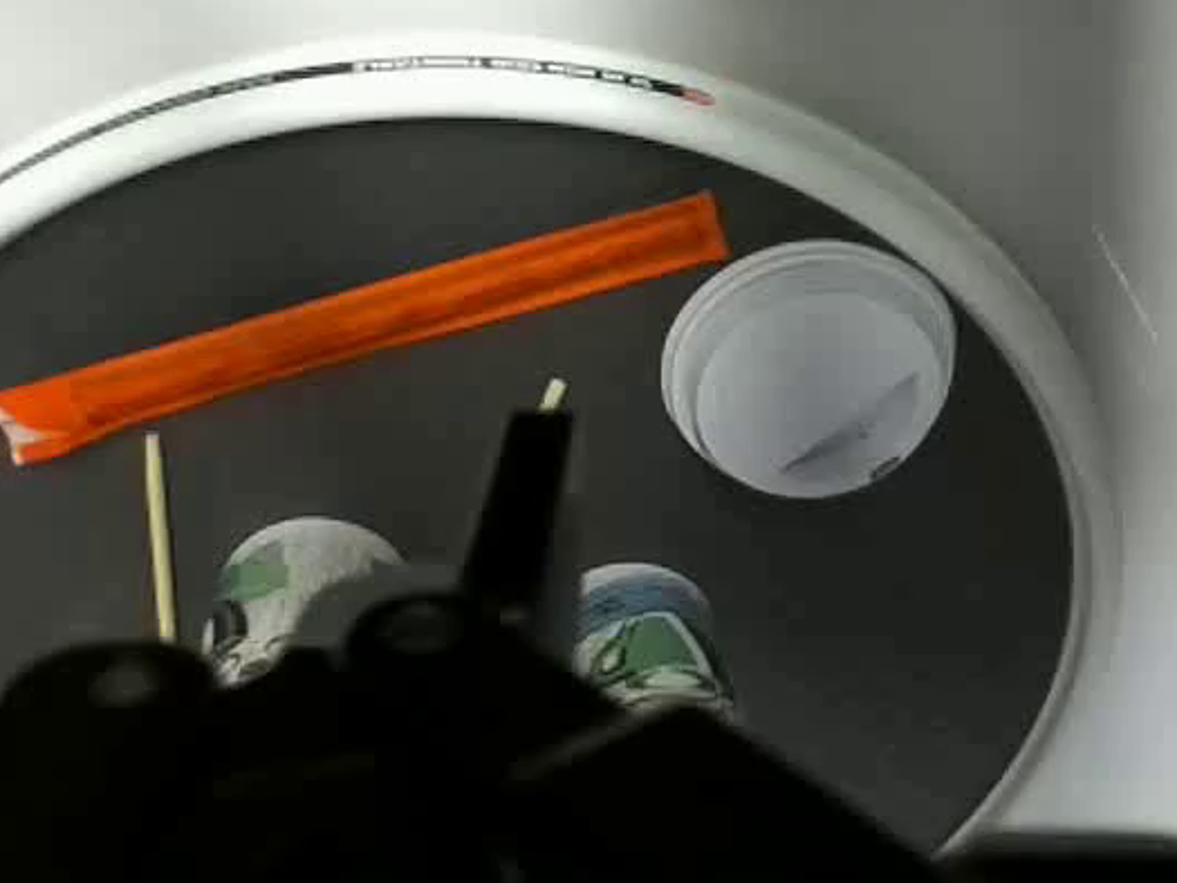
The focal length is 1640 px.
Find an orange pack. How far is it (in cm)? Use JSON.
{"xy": [364, 323], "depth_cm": 48.7}
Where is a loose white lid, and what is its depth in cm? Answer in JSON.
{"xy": [810, 373], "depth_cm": 50.2}
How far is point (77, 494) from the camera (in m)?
0.511
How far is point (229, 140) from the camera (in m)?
0.447
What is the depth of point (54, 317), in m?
0.478
